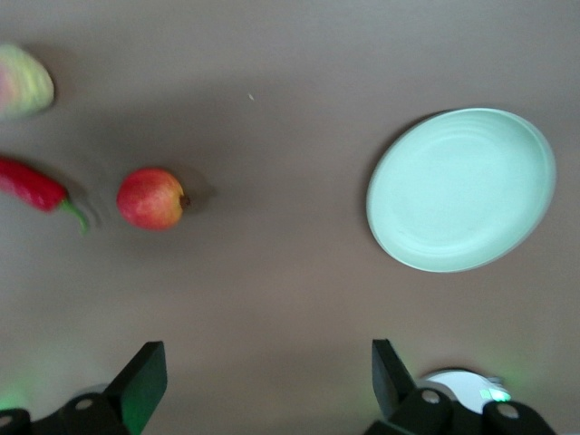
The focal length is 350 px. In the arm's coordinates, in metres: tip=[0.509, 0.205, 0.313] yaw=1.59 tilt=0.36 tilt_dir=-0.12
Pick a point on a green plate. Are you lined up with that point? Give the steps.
Green plate: pixel (462, 190)
Going straight down, the gripper lands at: (293, 152)
Error right in the image ≈ 0.222 m
Error up in the image ≈ -0.049 m
Image right, in the arm's axes = (cos(yaw), sin(yaw)) = (cos(1.59), sin(1.59)) = (-0.019, 1.000)
Image up, in the arm's axes = (-sin(yaw), cos(yaw)) = (-1.000, -0.019)
Move = error right × image right + error up × image up = 0.222 × (-0.019, 1.000) + (-0.049) × (-1.000, -0.019) = (0.045, 0.223) m
Target = tip + move = (0.509, 0.205) + (0.045, 0.223) = (0.554, 0.428) m
Length of the move = √(0.045² + 0.223²) = 0.227 m
Lined up (within 0.02 m)? 0.227 ≥ 0.02, so no
